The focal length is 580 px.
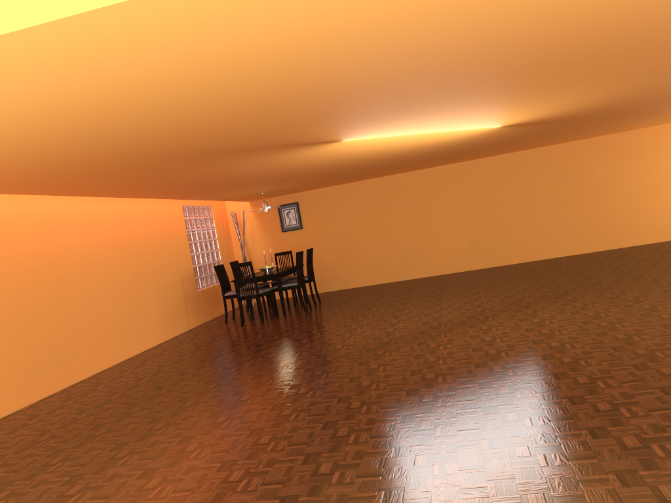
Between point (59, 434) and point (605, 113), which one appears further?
point (605, 113)

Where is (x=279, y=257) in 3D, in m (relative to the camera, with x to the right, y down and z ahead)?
(-0.88, 0.10, 9.11)

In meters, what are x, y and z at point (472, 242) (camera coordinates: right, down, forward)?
(2.17, -0.14, 9.19)

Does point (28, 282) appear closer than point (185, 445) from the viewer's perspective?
No

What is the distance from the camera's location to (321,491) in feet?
7.67

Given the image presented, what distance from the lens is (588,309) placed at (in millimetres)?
4877

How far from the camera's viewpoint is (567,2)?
7.09ft

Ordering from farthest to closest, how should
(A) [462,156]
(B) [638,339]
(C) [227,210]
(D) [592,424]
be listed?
(C) [227,210] → (A) [462,156] → (B) [638,339] → (D) [592,424]

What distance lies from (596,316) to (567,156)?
490cm

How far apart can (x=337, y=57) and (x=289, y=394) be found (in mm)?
2300

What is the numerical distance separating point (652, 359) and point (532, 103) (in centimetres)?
212

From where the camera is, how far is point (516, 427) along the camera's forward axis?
2.65m

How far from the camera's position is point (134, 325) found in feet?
21.7

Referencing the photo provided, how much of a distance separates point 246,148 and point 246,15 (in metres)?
2.50

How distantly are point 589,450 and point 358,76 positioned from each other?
188 centimetres

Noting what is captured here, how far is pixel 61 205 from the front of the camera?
5.71m

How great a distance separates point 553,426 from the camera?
8.50 feet

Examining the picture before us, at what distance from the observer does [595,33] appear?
8.79 feet

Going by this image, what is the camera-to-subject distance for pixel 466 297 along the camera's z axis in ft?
21.8

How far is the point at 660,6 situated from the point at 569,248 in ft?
22.8

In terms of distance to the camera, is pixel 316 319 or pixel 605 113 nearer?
pixel 605 113

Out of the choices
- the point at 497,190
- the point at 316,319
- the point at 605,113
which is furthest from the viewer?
the point at 497,190

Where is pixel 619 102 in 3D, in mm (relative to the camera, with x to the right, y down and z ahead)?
(2563, -1345, 5242)
